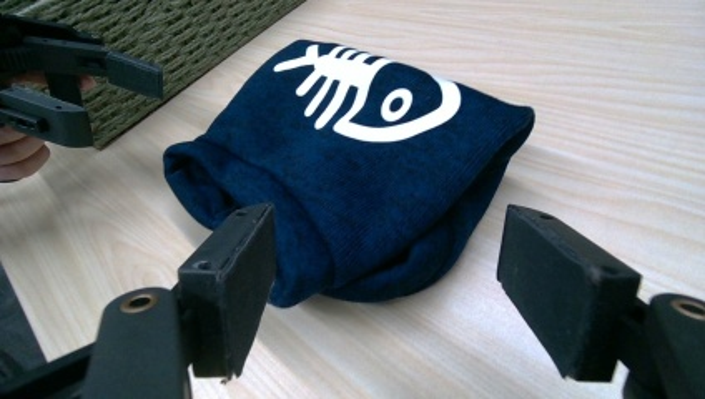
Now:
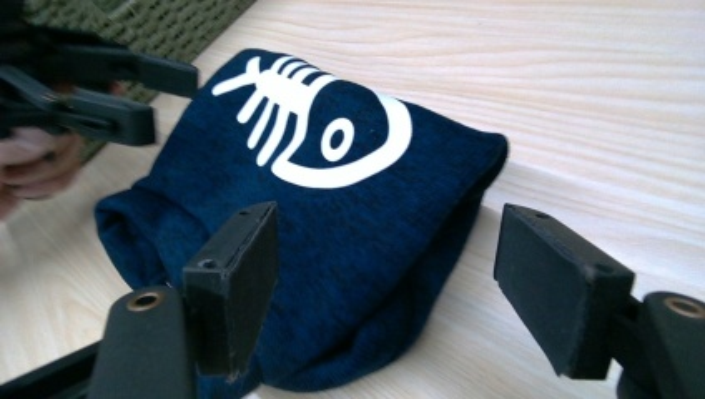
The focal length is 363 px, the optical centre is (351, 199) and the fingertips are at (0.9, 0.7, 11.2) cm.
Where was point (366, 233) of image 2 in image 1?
[423, 171]
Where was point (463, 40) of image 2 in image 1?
[485, 53]
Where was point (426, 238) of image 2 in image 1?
[473, 173]
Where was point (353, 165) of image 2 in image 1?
[411, 123]
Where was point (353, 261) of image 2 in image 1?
[412, 192]
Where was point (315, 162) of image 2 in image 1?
[375, 122]
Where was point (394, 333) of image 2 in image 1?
[440, 252]
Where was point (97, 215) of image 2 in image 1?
[165, 159]
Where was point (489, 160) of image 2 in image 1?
[523, 122]
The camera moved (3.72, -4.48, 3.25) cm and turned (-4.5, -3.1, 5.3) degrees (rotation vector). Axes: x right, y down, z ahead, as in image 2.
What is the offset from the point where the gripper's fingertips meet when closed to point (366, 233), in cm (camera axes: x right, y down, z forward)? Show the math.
Match in image 1: (423, 171)
Lens distortion: small
Corrected for the turn = (423, 171) rotated by (4.5, 3.1, -5.3) degrees = (440, 134)
Parallax in y = 134 - 233 = -99 px
Pixels from centre = 134 - 199 = -65 px
Depth = (focal length * move down - pixels from centre * move ahead) / parallax = (363 * (-4.48) - (-65) * 3.25) / (-99) = (-1626.24 - (-211.25)) / (-99) = -1414.99 / (-99) = 14.3 cm
Right of the camera = (x - centre x) * depth / focal length = (366 - 351) * 14.3 / 363 = 0.6 cm
Down from the camera = (y - centre y) * depth / focal length = (233 - 199) * 14.3 / 363 = 1.3 cm
Offset = (right, down, depth) - fingertips = (0.6, 1.3, 14.3) - (0.9, 0.7, 11.2) = (-0.3, 0.6, 3.1) cm
Would the fingertips close on that exact spot? no
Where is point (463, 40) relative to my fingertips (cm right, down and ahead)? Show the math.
Match in image 1: (485, 53)
Lens distortion: small
Corrected for the turn = (485, 53) rotated by (4.5, 3.1, -5.3) degrees = (497, 2)
Parallax in y = 2 - 40 = -38 px
Pixels from centre = 2 - 199 = -197 px
Depth = (focal length * move down - pixels from centre * move ahead) / parallax = (363 * (-4.48) - (-197) * 3.25) / (-38) = (-1626.24 - (-640.25)) / (-38) = -985.99 / (-38) = 25.9 cm
Right of the camera = (x - centre x) * depth / focal length = (463 - 351) * 25.9 / 363 = 8.0 cm
Down from the camera = (y - centre y) * depth / focal length = (40 - 199) * 25.9 / 363 = -11.3 cm
Offset = (right, down, depth) - fingertips = (8.0, -11.3, 25.9) - (0.9, 0.7, 11.2) = (7.1, -12.0, 14.7) cm
Would the fingertips close on that exact spot? no
